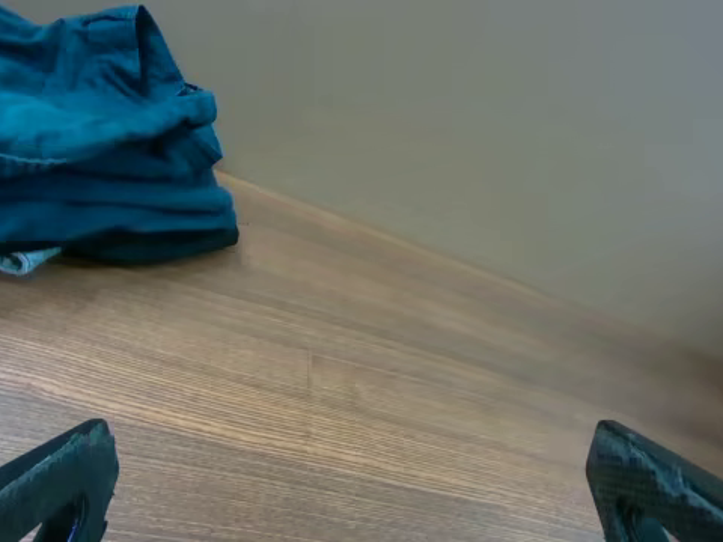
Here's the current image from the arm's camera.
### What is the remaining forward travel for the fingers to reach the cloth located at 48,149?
21.5 cm

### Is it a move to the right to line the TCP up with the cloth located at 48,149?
no

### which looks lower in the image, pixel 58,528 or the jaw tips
pixel 58,528

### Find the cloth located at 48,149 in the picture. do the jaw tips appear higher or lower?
lower

